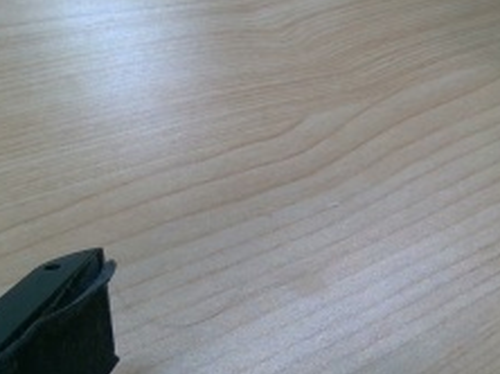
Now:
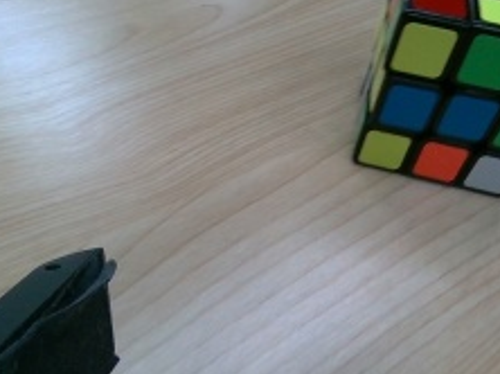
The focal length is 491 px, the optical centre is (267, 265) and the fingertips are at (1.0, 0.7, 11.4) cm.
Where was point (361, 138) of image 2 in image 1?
out of view
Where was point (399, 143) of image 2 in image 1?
out of view
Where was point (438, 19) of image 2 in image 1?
out of view
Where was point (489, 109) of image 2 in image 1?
out of view
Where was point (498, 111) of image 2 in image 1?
out of view
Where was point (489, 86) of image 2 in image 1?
out of view
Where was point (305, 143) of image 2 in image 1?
[484, 61]
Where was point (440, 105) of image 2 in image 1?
out of view
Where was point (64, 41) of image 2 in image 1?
out of view
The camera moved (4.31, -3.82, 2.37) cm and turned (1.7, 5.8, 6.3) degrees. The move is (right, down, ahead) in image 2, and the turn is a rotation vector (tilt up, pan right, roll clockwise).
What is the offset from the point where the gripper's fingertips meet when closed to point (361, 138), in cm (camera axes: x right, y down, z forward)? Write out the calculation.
Match in image 1: out of view, so can't triangulate
Depth by eye ≈ 16.4 cm
Right of the camera = (x - centre x) × depth / focal length = (361 - 267) × 16.4 / 491 = 3.1 cm
Down from the camera = (y - centre y) × depth / focal length = (138 - 265) × 16.4 / 491 = -4.2 cm
From the fingertips = (right, down, depth) - fingertips = (3.1, -4.2, 16.4) - (1.0, 0.7, 11.4) = (2.1, -4.9, 5.0) cm
Between the fingers? no
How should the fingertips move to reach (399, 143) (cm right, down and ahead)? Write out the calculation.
Match in image 1: out of view, so can't triangulate
Depth by eye ≈ 16.1 cm
Right of the camera = (x - centre x) × depth / focal length = (399 - 267) × 16.1 / 491 = 4.3 cm
Down from the camera = (y - centre y) × depth / focal length = (143 - 265) × 16.1 / 491 = -4.0 cm
From the fingertips = (right, down, depth) - fingertips = (4.3, -4.0, 16.1) - (1.0, 0.7, 11.4) = (3.3, -4.7, 4.7) cm
Between the fingers? no
